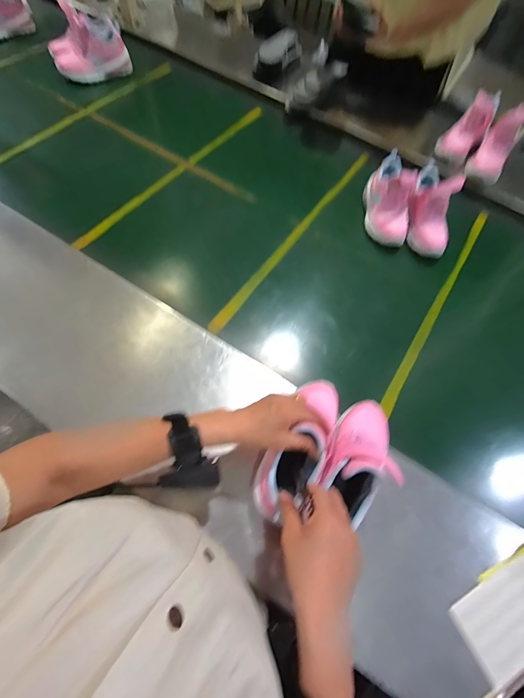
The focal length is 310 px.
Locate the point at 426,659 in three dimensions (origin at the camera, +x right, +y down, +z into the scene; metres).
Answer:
(0.197, 0.374, 0.376)

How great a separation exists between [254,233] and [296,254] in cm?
13.1

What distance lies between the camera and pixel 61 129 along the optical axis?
2.570 ft

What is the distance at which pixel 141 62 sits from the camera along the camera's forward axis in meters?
0.938

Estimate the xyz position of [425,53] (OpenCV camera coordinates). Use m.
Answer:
(0.429, -0.778, 0.822)

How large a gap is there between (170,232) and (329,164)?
1.641ft

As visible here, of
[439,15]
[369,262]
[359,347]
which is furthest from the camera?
[439,15]

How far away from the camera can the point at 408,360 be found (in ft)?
1.963

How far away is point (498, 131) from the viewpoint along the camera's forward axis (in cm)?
74.2

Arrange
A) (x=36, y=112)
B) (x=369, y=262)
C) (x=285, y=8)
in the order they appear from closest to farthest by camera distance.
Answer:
1. (x=369, y=262)
2. (x=36, y=112)
3. (x=285, y=8)

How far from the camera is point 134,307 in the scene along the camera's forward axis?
23.74 inches

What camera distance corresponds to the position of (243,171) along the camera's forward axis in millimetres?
925

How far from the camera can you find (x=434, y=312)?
25.67 inches

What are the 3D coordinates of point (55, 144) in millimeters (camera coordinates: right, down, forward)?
(-496, -491, 749)

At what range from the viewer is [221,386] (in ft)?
1.732

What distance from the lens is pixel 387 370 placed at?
586 millimetres

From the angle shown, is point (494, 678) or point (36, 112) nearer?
point (494, 678)

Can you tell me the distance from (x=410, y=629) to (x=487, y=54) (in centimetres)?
176.7

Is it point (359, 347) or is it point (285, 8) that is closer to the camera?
point (359, 347)

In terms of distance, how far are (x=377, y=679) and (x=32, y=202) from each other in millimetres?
1129

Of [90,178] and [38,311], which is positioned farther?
[90,178]

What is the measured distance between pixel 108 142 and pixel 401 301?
2.560ft

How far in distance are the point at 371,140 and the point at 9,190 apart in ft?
3.065
